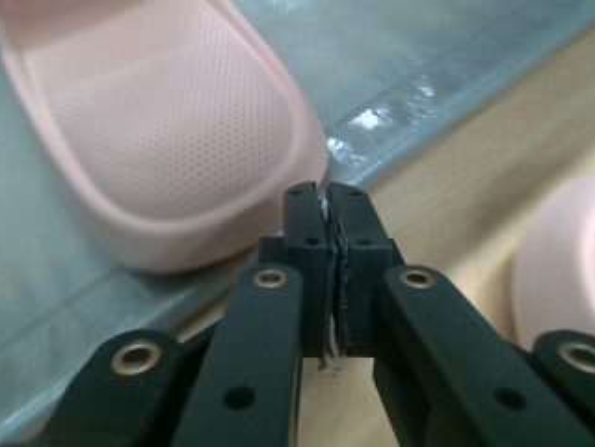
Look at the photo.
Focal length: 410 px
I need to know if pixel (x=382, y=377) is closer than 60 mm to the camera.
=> No.
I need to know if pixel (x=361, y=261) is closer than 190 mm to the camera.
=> Yes.
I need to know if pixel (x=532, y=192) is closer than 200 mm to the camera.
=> Yes.
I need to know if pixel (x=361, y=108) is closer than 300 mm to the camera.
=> Yes.
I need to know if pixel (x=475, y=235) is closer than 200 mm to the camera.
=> Yes.
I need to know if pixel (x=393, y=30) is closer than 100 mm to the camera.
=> No.
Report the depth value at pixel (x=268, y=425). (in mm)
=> It's roughly 45 mm from the lens.
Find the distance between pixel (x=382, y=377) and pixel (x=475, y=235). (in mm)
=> It comes to 85 mm.
